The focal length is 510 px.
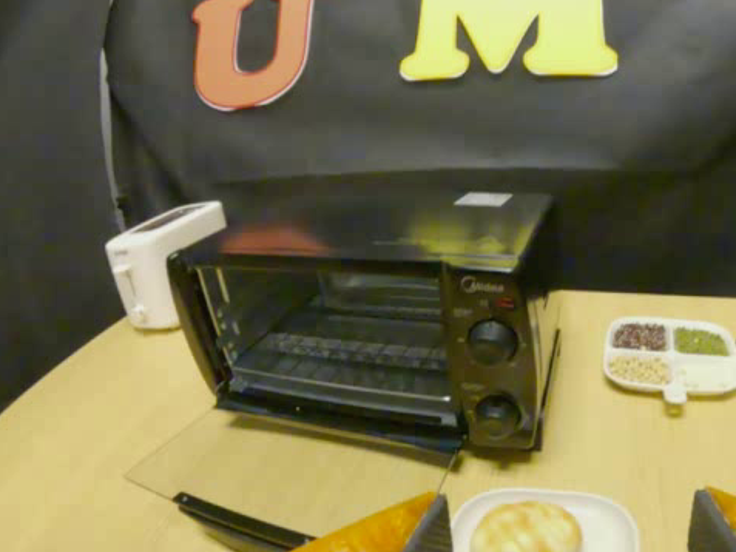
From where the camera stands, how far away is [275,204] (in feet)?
2.99

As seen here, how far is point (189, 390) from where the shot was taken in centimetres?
60.9

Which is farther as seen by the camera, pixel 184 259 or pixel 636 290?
pixel 636 290

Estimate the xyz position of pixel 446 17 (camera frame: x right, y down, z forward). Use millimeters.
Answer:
(86, -485, 716)

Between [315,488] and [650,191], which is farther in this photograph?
[650,191]

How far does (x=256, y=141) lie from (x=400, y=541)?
2.903ft

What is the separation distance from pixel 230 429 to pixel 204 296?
0.17 meters

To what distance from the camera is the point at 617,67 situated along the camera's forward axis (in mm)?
624

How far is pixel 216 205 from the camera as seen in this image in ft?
2.70

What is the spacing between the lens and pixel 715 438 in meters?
0.35

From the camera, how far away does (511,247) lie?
35.6 centimetres

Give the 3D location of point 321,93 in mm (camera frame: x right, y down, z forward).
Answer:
(-108, -360, 830)

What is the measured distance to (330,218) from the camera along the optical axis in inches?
20.59

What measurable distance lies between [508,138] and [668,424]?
0.54 meters

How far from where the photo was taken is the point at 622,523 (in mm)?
294

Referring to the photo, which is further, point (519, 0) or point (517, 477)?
point (519, 0)

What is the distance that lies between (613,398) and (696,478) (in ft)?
0.48
